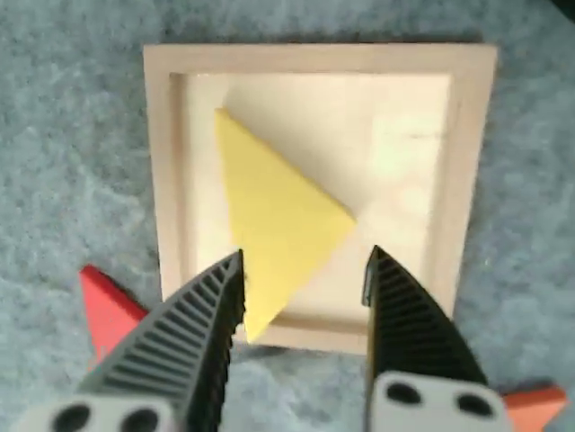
(1) Give me the range from the camera to point column 446, row 399. Use a full sentence.
Solution: The image puts point column 446, row 399 at a depth of 7.1 cm.
(2) How far into the scene is the square wooden tray located at column 467, row 162, counting from the camera? Use a full sentence.
Solution: The square wooden tray located at column 467, row 162 is at a depth of 13.9 cm.
(3) What is the distance between the camera and point column 502, row 247? Use a full sentence.
Solution: The distance between the lens and point column 502, row 247 is 15.4 cm.
(4) Taking 24 cm as the threshold, is point column 473, row 271 beyond it from the camera? True or false?
Solution: false
(5) what is distance of the yellow triangle located at column 279, row 217 to the camera
Use a full sentence.
Solution: The z-distance from the camera to the yellow triangle located at column 279, row 217 is 15.4 cm.
(6) How far into the scene is point column 518, row 44, counting from the camera? Use a full sentence.
Solution: The camera is separated from point column 518, row 44 by 13.1 cm.
(7) What is the Euclidean distance between the yellow triangle located at column 279, row 217 and point column 518, row 44? Use a full sentence.
Solution: The yellow triangle located at column 279, row 217 and point column 518, row 44 are 9.7 cm apart.
(8) So how far is the square wooden tray located at column 467, row 162 from point column 241, row 231? Use a full sentence.
Solution: The distance of the square wooden tray located at column 467, row 162 from point column 241, row 231 is about 8.4 cm.
